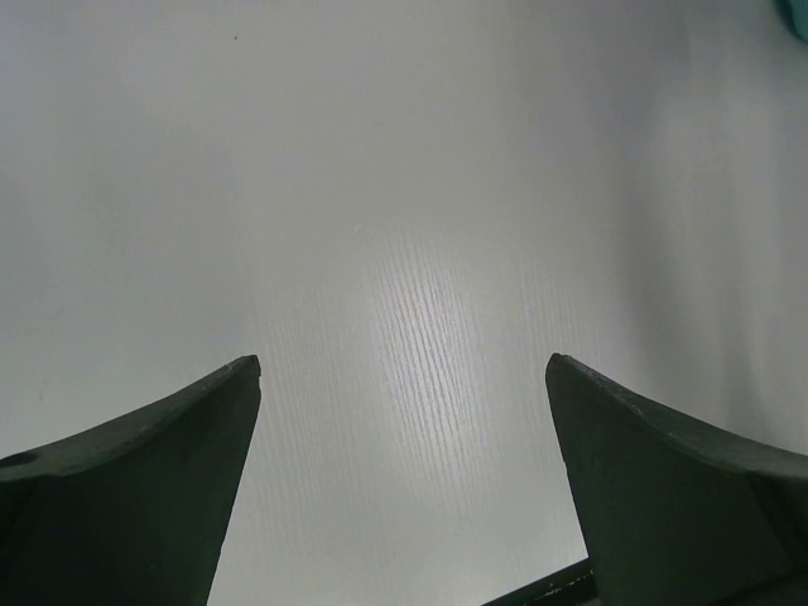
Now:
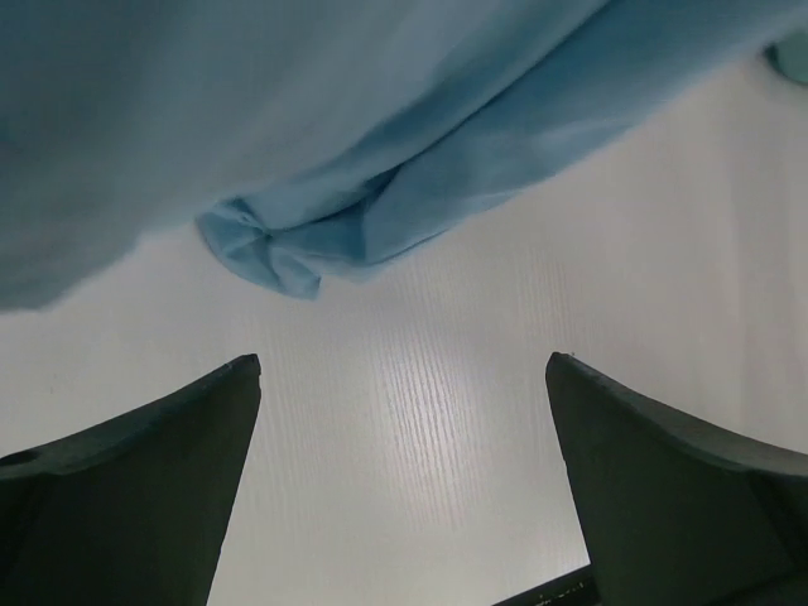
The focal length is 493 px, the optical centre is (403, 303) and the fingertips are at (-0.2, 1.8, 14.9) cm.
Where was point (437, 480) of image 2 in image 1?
[442, 473]
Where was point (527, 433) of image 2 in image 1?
[533, 425]
